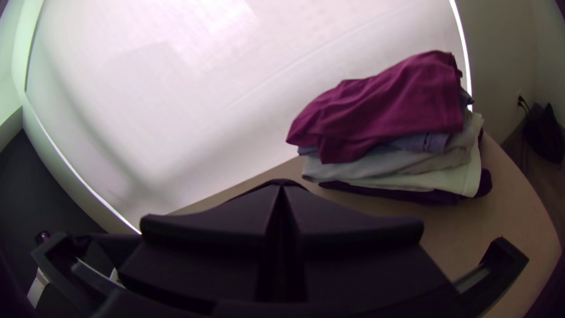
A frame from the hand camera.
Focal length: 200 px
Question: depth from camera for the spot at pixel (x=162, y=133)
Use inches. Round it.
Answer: about 24 inches

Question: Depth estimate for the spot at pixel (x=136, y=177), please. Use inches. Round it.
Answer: about 28 inches

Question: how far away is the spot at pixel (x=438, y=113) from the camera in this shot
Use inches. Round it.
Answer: about 7 inches

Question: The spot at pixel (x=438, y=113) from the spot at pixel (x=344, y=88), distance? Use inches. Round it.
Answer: about 7 inches

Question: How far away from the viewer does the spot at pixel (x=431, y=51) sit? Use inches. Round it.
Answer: about 8 inches

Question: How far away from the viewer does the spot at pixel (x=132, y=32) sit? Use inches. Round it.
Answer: about 16 inches

